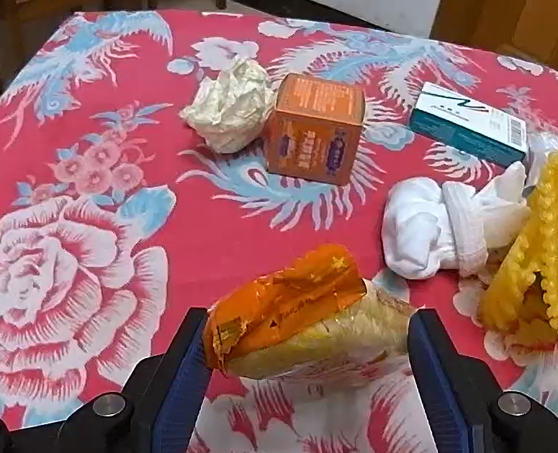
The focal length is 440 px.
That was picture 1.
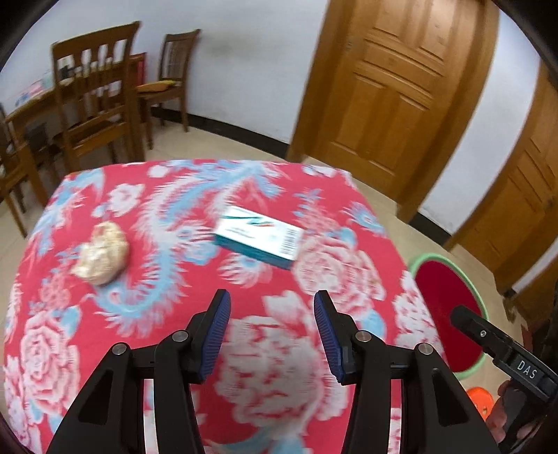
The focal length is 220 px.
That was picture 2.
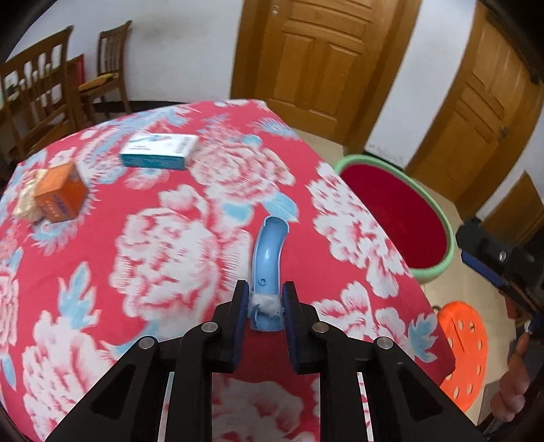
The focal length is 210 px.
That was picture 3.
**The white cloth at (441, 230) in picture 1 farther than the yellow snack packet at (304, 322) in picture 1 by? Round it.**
10 cm

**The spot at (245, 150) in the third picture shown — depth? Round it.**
25 cm

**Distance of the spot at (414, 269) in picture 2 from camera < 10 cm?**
nope

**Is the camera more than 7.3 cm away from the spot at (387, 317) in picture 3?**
yep

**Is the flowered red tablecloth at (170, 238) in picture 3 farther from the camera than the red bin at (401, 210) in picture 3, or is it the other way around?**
the red bin

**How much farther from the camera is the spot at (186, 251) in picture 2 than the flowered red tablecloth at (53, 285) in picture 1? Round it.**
3 cm

